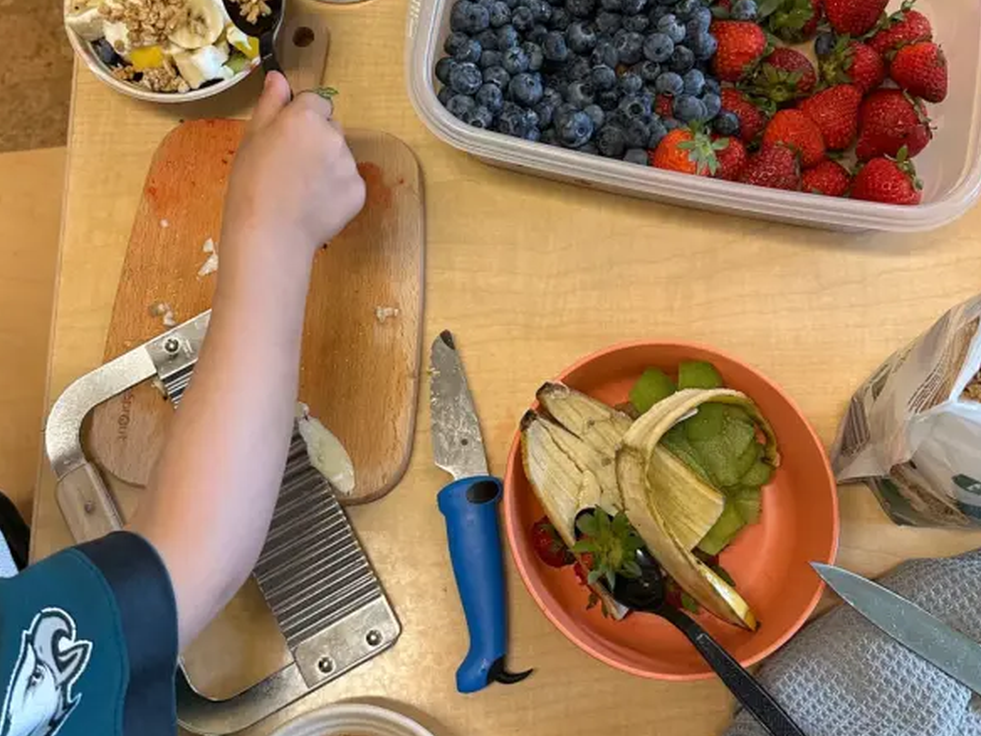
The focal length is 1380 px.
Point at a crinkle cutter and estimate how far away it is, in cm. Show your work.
Pixel: (288, 565)
Opposite edges: (91, 372), (346, 671)
Apparent size = sqrt((346 - 91)^2 + (671 - 372)^2) = 393 px
Physical size: about 19.7 cm
Depth = focal length * physical size / apparent size = 1380 * 19.7 / 393 = 69.2 cm
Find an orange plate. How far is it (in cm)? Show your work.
Pixel: (743, 560)
Opposite edges: (558, 625), (818, 441)
Apparent size = sqrt((818 - 558)^2 + (625 - 441)^2) = 319 px
Physical size: about 15.6 cm
Depth = focal length * physical size / apparent size = 1380 * 15.6 / 319 = 67.5 cm
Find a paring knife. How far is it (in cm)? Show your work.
Pixel: (469, 521)
Opposite edges: (442, 331), (494, 683)
Apparent size = sqrt((494 - 442)^2 + (683 - 331)^2) = 356 px
Physical size: about 17.2 cm
Depth = focal length * physical size / apparent size = 1380 * 17.2 / 356 = 66.7 cm
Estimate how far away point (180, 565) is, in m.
0.636
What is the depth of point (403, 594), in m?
0.683
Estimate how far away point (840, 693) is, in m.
0.627
